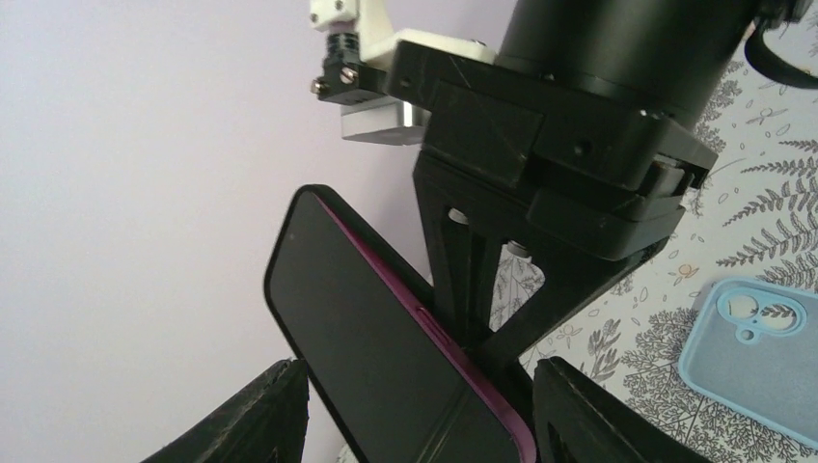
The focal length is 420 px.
depth at the patterned table cover near x=745, y=235:
27.4 cm.
the phone case near x=748, y=361 horizontal side vs hand:
Right.
lateral correction for the patterned table cover near x=745, y=235:
21.8 cm to the right.
the phone case near x=748, y=361 depth along approach from the gripper tips:
11.7 cm.
